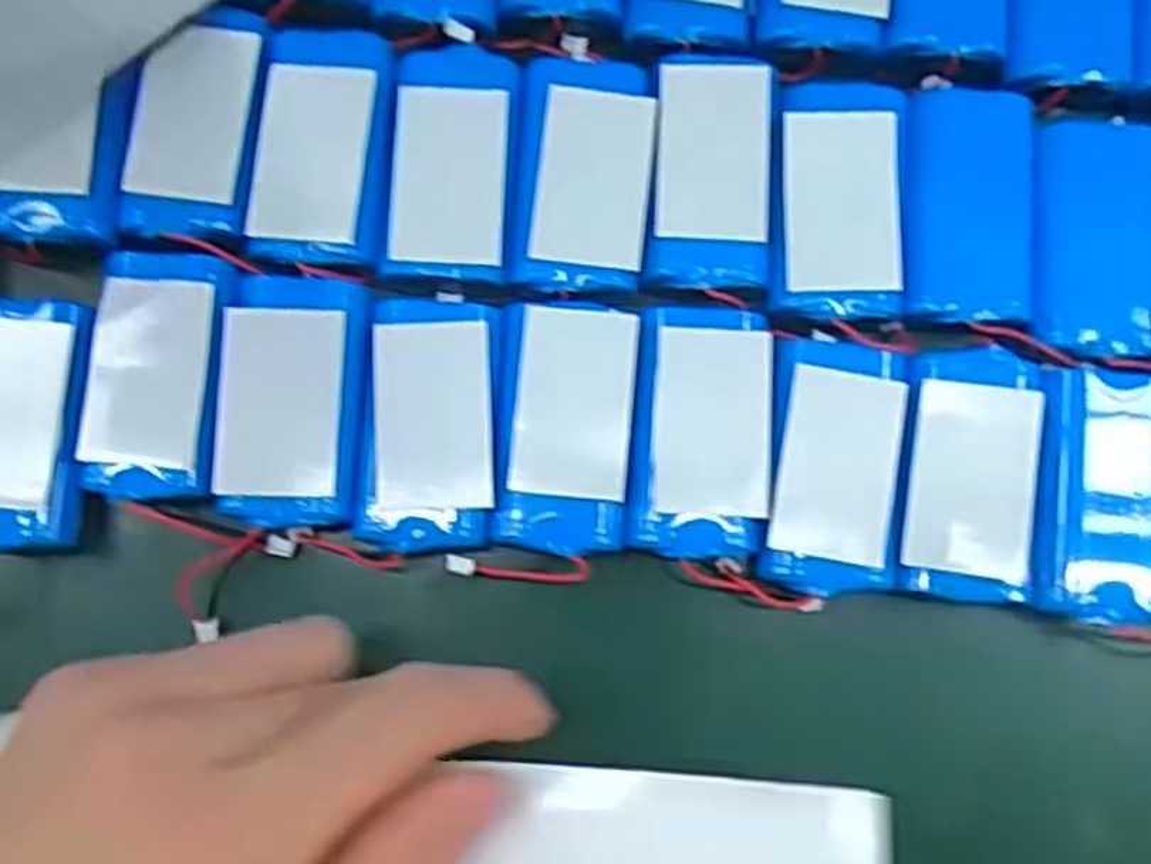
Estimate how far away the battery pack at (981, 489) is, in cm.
27.3
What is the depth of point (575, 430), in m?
0.268
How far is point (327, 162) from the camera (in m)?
0.276
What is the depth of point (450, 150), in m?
0.277
